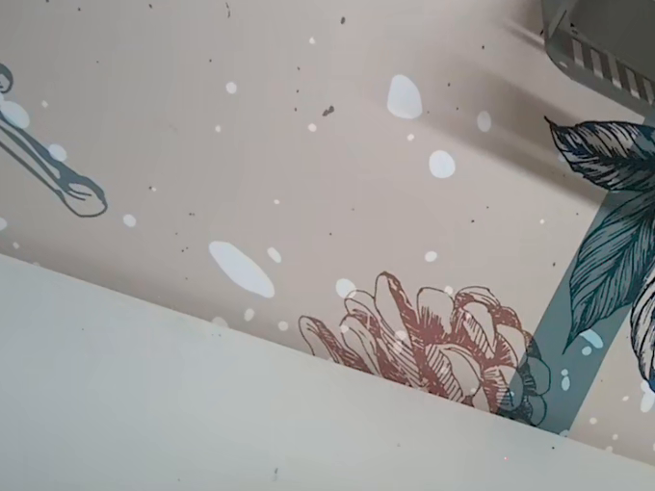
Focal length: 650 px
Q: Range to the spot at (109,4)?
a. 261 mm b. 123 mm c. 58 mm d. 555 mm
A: d.
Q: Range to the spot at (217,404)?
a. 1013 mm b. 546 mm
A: b.
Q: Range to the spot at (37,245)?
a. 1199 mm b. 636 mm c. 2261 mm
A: b.
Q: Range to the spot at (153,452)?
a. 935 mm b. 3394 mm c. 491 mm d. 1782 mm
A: c.
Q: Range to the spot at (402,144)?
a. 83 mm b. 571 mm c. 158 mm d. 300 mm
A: b.
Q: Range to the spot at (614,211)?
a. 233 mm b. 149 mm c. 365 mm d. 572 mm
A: d.
